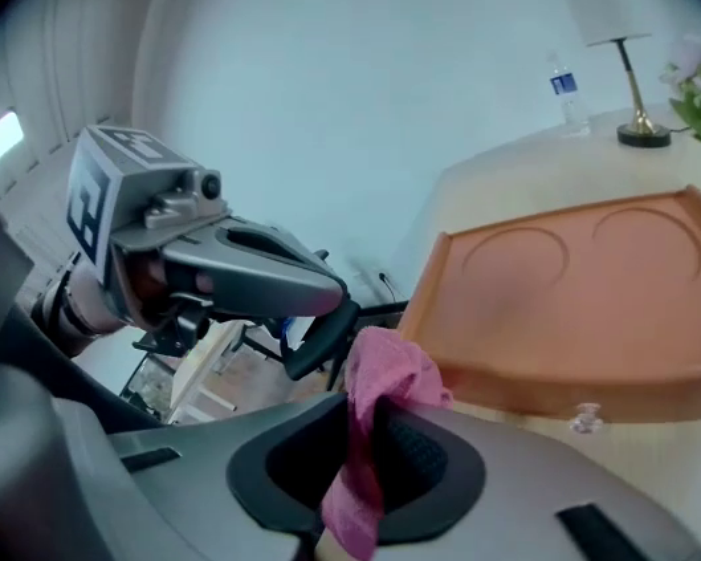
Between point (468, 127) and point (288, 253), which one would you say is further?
point (468, 127)

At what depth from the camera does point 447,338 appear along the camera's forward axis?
0.117m

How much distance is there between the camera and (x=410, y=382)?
8.7cm

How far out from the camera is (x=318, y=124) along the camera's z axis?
0.758 m

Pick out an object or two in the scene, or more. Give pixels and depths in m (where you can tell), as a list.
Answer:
- tray (593, 289)
- pink cloth (380, 374): 0.084 m

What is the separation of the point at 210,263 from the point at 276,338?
1.223 meters

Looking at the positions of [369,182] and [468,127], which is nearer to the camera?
[468,127]

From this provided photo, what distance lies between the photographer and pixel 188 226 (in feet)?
0.354

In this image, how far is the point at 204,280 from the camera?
0.315 ft

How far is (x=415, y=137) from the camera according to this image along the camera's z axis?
0.650 metres

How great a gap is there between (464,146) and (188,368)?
5.507ft

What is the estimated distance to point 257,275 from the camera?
0.099 m

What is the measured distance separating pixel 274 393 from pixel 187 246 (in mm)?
1869

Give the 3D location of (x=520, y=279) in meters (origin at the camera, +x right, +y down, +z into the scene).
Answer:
(0.111, -0.003, 0.106)

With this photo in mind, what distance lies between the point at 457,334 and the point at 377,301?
133.5 cm

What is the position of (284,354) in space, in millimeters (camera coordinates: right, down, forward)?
(-364, 399, 1019)

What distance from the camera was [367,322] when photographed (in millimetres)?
1500

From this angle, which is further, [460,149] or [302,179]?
[302,179]
